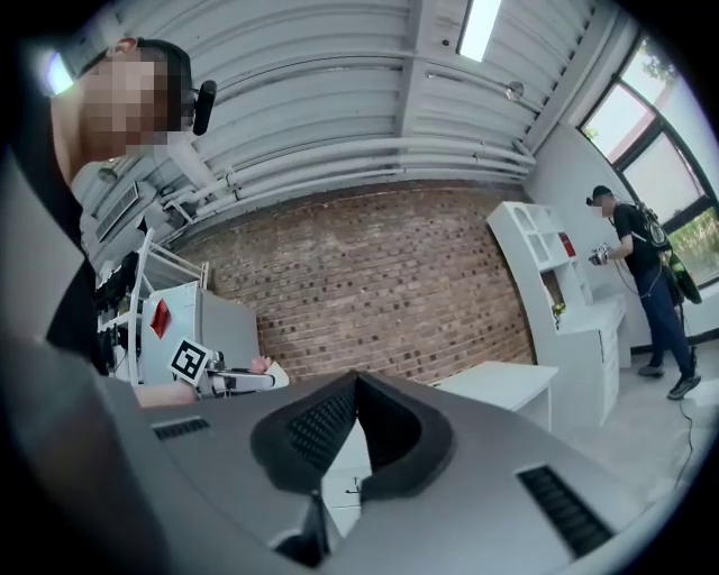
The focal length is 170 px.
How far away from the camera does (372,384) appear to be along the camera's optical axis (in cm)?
8.7

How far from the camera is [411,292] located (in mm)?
1202

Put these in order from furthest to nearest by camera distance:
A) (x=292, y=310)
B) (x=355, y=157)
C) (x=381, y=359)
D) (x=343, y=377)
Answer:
1. (x=355, y=157)
2. (x=292, y=310)
3. (x=381, y=359)
4. (x=343, y=377)

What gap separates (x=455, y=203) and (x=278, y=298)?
183.7 centimetres

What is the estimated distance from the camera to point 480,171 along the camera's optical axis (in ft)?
4.774

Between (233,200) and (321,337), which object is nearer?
(321,337)

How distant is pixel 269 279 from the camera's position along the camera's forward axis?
4.033 ft

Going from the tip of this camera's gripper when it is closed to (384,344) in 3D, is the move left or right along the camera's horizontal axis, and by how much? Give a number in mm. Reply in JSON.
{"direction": "right", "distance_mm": 159}

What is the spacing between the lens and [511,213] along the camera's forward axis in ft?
3.504

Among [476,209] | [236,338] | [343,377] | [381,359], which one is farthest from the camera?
[476,209]

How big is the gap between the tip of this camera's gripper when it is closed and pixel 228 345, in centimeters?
99.1

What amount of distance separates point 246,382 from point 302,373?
928 mm

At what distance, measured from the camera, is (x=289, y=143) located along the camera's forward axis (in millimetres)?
1264

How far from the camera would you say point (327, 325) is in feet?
3.724

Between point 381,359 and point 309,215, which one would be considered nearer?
point 381,359

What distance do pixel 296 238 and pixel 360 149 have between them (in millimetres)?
898

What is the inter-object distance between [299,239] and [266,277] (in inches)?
16.05

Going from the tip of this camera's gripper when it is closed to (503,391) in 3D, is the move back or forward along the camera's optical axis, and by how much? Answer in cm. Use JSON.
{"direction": "forward", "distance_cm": 47.1}

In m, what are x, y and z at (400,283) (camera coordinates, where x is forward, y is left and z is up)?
(1.221, -0.281, 0.040)

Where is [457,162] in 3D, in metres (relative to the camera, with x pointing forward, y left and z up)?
(1.325, -0.954, 1.267)

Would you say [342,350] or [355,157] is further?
[355,157]

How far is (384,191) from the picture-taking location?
1496 mm

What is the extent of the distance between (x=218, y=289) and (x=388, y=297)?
1.426 m

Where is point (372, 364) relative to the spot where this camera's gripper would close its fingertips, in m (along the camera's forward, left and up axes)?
(0.958, -0.075, -0.447)

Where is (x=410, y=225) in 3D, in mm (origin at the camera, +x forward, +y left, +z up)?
(1373, -416, 548)

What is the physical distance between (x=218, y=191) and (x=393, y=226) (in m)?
1.606

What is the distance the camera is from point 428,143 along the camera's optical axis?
114.0cm
